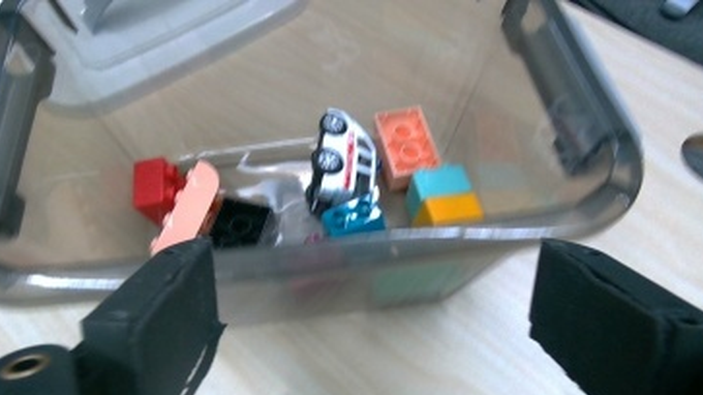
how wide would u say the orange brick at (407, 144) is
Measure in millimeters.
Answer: Around 35 millimeters.
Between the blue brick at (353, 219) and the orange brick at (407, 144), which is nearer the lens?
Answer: The blue brick.
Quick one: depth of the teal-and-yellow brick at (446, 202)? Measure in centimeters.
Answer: Around 25 centimeters.
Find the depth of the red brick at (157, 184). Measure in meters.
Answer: Around 0.25 meters.
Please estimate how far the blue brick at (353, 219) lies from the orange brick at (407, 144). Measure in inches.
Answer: Around 3 inches.
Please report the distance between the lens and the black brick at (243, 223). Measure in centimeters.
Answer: Around 25 centimeters.
